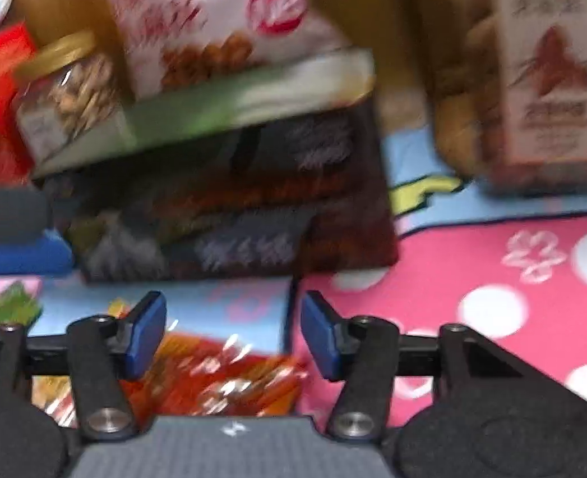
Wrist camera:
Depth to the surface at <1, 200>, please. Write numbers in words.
nine centimetres
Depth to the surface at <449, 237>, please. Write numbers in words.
twenty-one centimetres
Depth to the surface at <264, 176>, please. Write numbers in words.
eighteen centimetres
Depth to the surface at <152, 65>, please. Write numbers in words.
thirty-two centimetres
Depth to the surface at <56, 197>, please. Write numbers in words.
twenty-one centimetres
